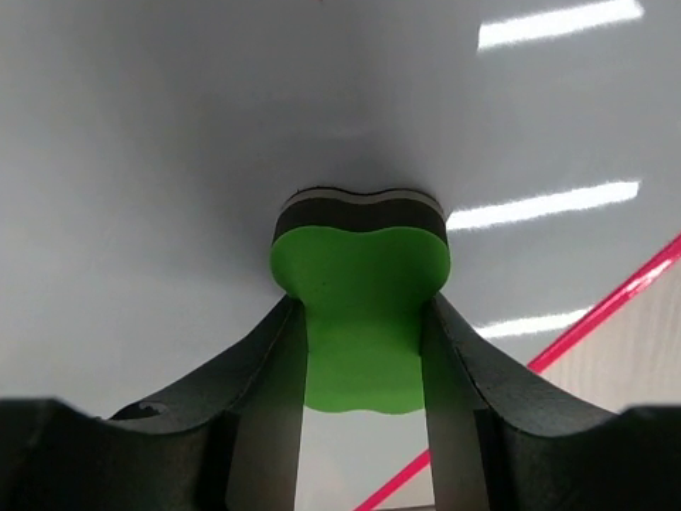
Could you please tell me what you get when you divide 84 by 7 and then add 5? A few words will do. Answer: The result is 17.
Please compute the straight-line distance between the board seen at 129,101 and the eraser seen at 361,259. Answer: about 65 millimeters
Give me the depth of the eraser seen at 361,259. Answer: about 133 millimeters
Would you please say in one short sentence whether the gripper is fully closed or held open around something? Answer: The gripper is partly open, with its fingers on either side of an object.
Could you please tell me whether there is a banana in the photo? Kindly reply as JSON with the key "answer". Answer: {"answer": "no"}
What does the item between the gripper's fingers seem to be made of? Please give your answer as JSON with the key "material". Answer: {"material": "foam"}
